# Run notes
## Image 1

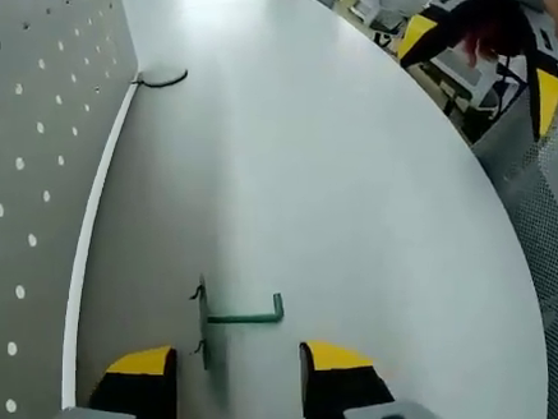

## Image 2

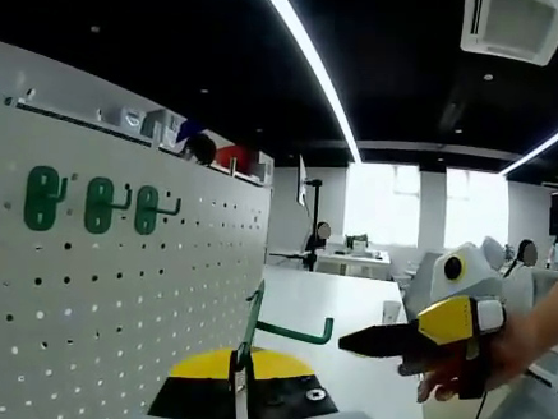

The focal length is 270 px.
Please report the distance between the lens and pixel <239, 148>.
Somewhere near 461.5 centimetres.
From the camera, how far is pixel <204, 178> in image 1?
Its depth is about 17.7 centimetres.
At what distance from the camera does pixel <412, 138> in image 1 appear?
Roughly 23.1 centimetres.
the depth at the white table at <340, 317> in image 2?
Close to 94.1 centimetres.
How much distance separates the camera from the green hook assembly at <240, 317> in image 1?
The green hook assembly at <240, 317> in image 1 sits about 12.8 centimetres away.
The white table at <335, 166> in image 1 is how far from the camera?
Looks like 19.6 centimetres.
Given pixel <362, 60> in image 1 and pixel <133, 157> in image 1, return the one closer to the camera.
The closer one is pixel <133, 157> in image 1.
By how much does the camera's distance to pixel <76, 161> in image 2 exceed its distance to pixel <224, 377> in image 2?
7.8 centimetres behind.
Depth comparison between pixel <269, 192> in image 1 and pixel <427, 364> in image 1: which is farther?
Pixel <269, 192> in image 1 is the farther one.
